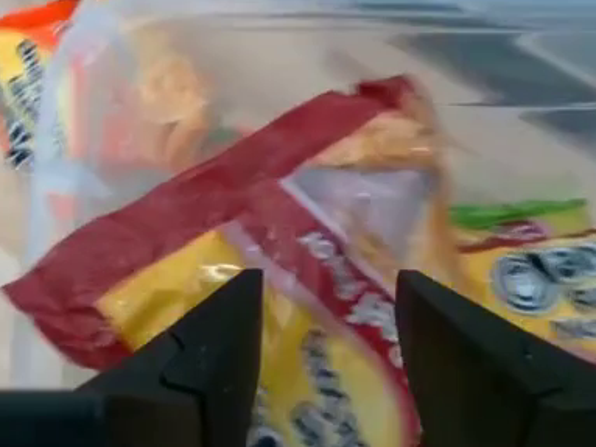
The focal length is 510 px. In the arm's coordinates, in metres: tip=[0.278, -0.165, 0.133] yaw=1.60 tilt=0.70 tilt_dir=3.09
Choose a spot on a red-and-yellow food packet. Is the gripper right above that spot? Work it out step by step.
Red-and-yellow food packet: at (251, 232)
Going straight down, the gripper lands at: (324, 297)
Gap right in the picture ~ -0.018 m
Gap up in the picture ~ 0.014 m
Picture right, in the arm's axes = (cos(yaw), sin(yaw)) = (cos(1.60), sin(1.60)) = (-0.029, 1.000)
Picture up, in the arm's axes = (-sin(yaw), cos(yaw)) = (-1.000, -0.029)
Move = gap right * picture right + gap up * picture up = -0.018 * (-0.029, 1.000) + 0.014 * (-1.000, -0.029) = (-0.013, -0.018) m
New position = tip + move = (0.278, -0.165) + (-0.013, -0.018) = (0.265, -0.183) m
Distance to move = sqrt((-0.013)**2 + (-0.018)**2) = 0.022 m
Lined up (within 0.02 m)? 0.022 >= 0.02, so no
